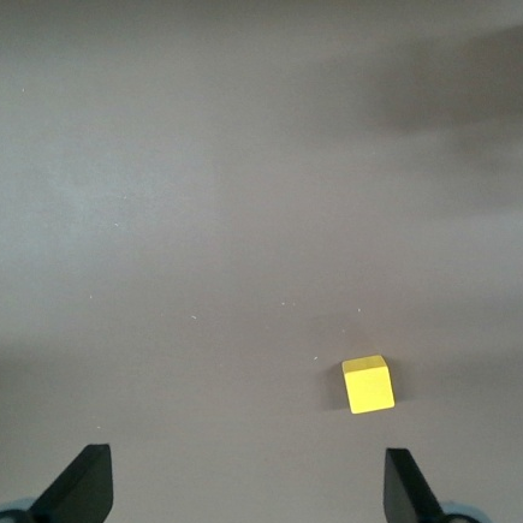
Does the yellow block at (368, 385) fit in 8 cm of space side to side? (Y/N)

Y

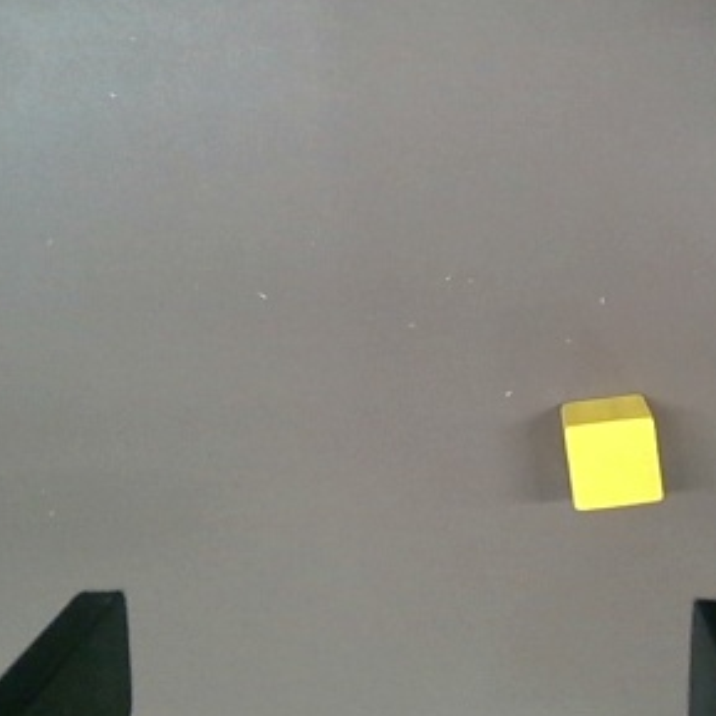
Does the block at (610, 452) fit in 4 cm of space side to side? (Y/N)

N

